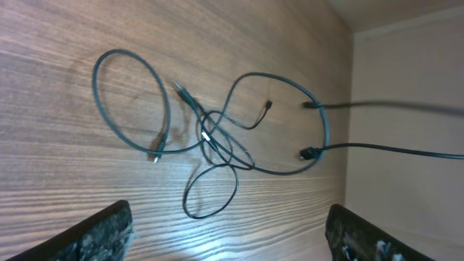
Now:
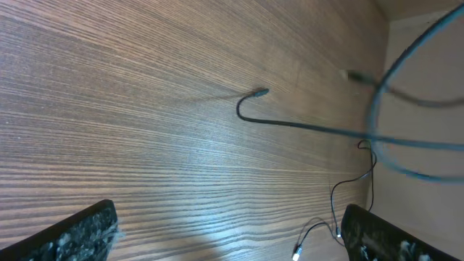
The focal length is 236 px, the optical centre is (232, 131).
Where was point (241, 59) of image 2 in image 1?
[210, 74]
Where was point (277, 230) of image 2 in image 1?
[257, 240]
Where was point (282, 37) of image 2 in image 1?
[250, 51]
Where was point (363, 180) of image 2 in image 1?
[340, 183]
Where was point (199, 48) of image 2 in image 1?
[167, 65]
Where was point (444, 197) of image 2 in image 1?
[413, 194]
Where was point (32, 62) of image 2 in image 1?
out of view
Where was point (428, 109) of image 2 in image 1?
[393, 113]
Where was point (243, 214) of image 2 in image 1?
[222, 227]
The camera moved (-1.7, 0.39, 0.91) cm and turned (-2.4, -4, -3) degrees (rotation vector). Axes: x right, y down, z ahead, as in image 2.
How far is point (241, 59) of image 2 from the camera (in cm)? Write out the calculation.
Same point in image 1: (210, 74)
Lens distortion: small
Corrected for the turn = (210, 74) rotated by (2.4, 4, 3) degrees = (230, 63)
Disparity in x = 230 − 241 = -11 px
Pixels from centre = 230 − 232 = -2 px
Depth = (focal length × move right − pixels from centre × move ahead) ÷ disparity = (236 × (-1.7) − (-2) × 0.91) ÷ (-11) = (-401.2 − (-1.82)) ÷ (-11) = -399.38 ÷ (-11) = 36.3 cm
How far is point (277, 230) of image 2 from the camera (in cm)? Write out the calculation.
Same point in image 1: (257, 240)
Lens distortion: small
Corrected for the turn = (257, 240) rotated by (2.4, 4, 3) degrees = (268, 231)
Disparity in x = 268 − 277 = -9 px, too small to triangulate
Depth by eye ≈ 46.5 cm
